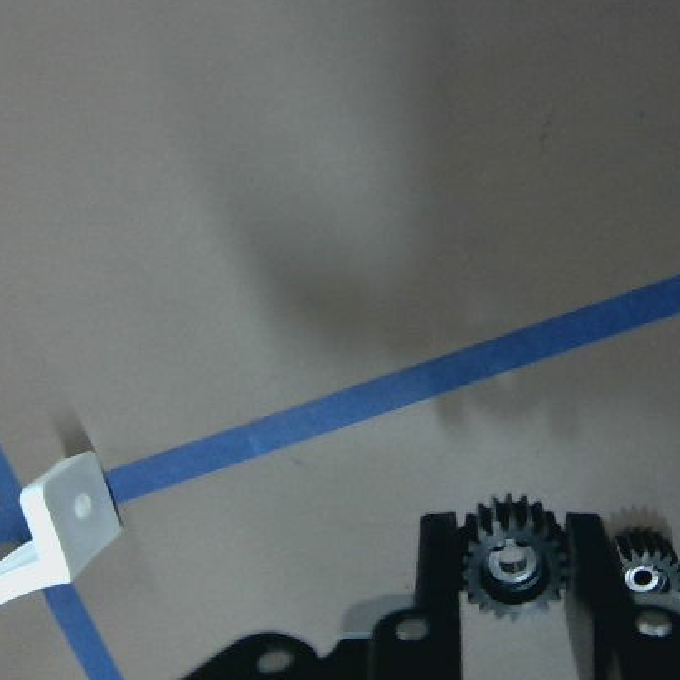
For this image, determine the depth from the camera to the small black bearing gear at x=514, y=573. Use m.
Roughly 0.146 metres from the viewpoint.
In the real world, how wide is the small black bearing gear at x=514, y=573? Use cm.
About 1.8 centimetres, judging by the image.
